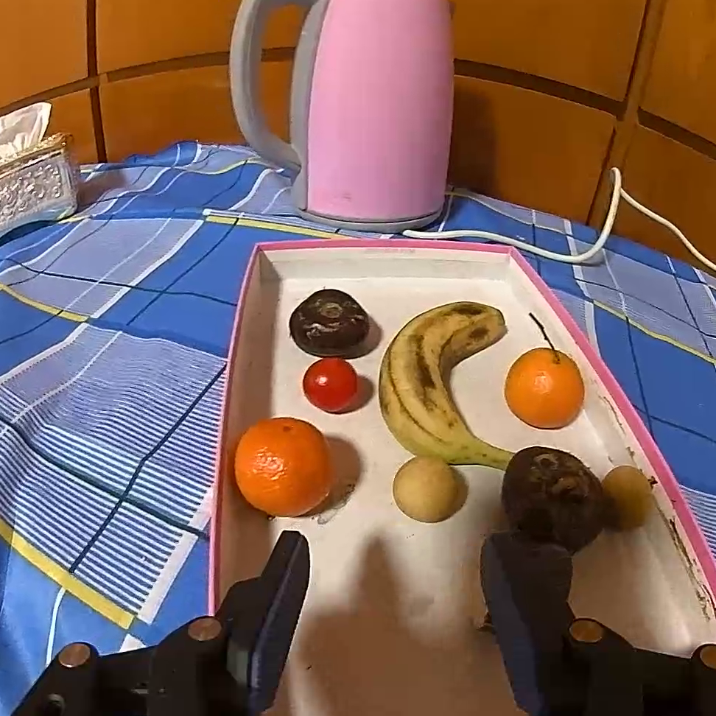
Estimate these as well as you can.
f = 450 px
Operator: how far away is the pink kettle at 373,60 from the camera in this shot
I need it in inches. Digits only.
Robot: 10.1
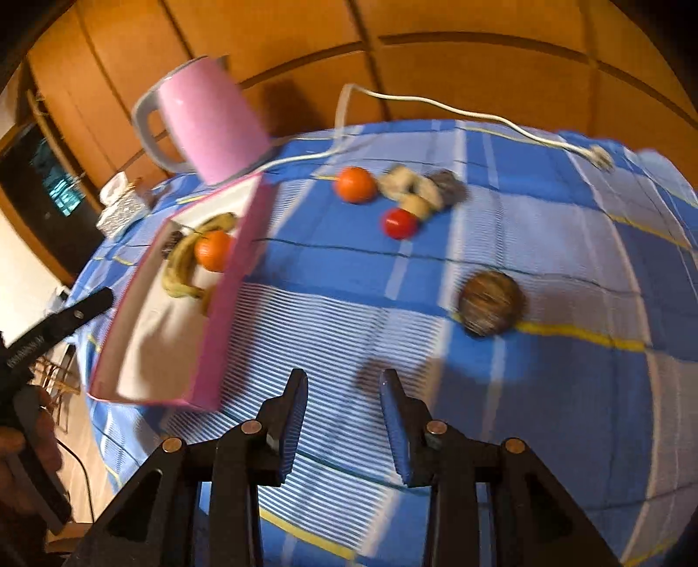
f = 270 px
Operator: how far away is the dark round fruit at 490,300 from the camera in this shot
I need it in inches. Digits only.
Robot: 5.3
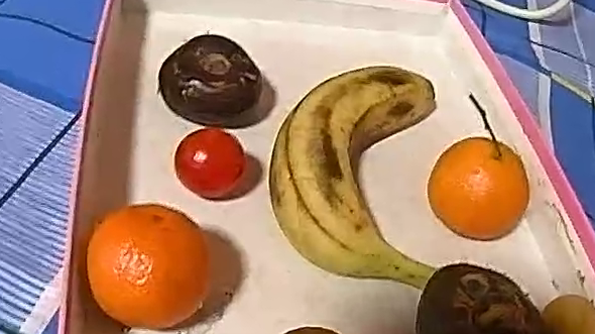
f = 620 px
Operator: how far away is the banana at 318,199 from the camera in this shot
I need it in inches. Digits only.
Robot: 8.4
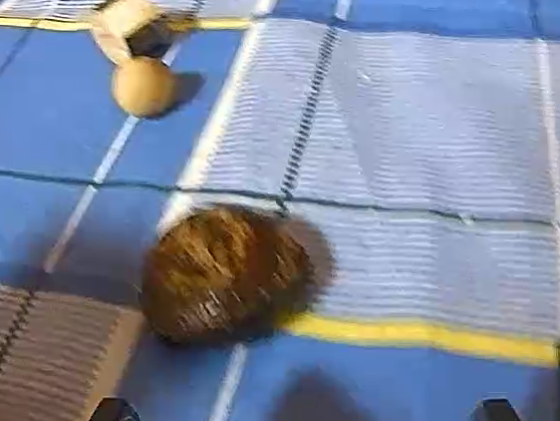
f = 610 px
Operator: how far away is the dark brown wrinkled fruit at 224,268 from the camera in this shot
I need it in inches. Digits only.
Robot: 6.5
